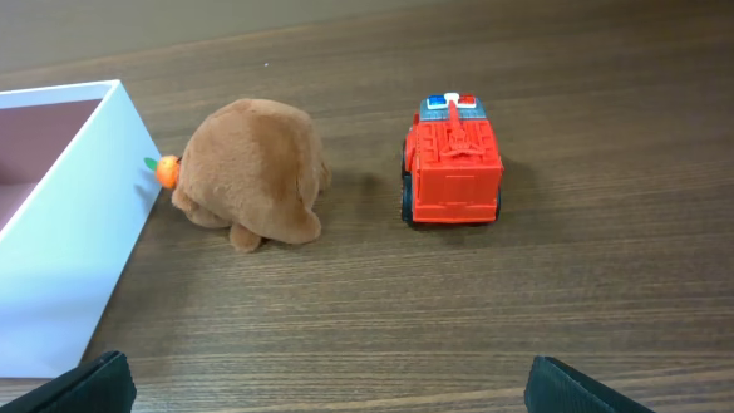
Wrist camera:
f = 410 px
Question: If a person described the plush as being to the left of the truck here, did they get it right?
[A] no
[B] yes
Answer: [B]

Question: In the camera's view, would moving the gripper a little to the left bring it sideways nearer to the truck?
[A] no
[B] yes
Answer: [A]

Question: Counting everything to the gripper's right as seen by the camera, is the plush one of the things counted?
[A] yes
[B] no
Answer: [B]

